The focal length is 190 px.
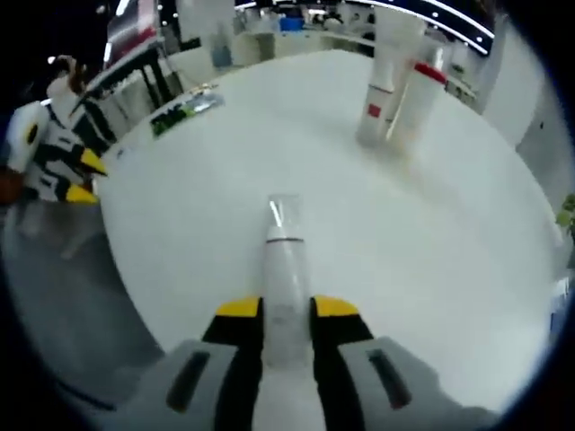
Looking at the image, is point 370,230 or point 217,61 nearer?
point 370,230

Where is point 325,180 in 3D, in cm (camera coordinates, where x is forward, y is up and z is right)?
(18.7, 3.5, 3.8)

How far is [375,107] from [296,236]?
0.169 m

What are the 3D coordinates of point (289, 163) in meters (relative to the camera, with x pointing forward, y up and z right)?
(0.200, 0.055, 0.002)

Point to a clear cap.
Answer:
[285, 213]

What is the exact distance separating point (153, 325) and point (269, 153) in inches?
8.51

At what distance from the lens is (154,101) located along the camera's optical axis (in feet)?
3.304

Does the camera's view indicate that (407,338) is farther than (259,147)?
No

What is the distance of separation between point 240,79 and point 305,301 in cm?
50.1

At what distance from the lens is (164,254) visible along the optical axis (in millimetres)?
147

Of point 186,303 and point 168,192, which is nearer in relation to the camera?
point 186,303

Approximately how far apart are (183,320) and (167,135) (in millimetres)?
289

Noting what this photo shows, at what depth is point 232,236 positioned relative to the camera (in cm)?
15.6

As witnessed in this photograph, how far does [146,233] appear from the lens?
0.521ft

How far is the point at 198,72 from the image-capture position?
1.324m

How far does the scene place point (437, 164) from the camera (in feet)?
0.672

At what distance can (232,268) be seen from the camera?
0.466 ft

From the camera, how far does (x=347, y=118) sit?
0.835 feet
